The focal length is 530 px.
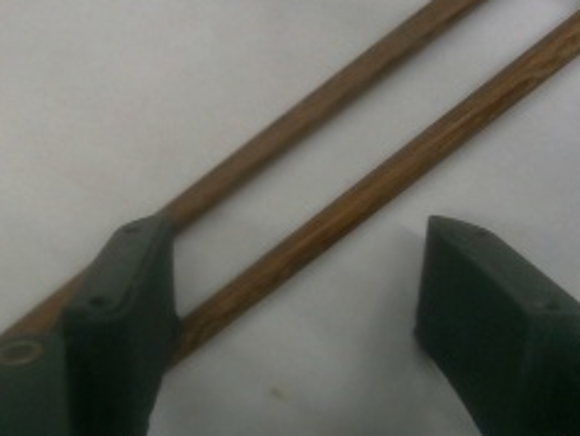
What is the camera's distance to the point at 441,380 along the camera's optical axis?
108mm

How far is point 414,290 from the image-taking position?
0.110 metres

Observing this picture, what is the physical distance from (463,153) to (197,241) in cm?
5.8

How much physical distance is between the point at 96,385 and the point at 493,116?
3.66 inches

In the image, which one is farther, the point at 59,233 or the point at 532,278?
the point at 59,233

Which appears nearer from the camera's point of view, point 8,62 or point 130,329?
point 130,329

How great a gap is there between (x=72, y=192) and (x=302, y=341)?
5.7cm

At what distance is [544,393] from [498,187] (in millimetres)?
53

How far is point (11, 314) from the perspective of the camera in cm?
10.5

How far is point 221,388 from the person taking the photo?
4.14 inches

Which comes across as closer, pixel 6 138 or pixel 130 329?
pixel 130 329

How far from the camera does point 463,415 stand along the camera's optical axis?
10.7cm

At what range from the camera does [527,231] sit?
112mm

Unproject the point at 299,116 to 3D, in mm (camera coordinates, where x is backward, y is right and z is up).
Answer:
(-112, 2, 21)

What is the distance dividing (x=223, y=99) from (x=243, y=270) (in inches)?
1.44

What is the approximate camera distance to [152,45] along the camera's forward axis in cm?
11.3

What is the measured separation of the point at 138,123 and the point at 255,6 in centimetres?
3.6

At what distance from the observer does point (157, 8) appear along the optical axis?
0.114 metres

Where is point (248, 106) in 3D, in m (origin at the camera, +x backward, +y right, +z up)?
(-0.113, -0.009, 0.024)

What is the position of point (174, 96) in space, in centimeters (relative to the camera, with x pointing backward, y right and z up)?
(-11.2, -2.5, 2.6)

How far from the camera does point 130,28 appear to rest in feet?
0.372
